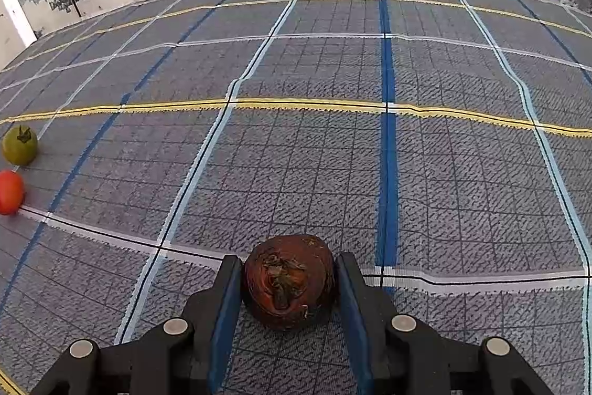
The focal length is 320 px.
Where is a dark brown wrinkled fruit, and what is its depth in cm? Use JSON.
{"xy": [289, 282], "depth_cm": 10.2}
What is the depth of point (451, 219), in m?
0.135
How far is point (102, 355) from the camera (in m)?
0.064
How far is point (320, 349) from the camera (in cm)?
10.9
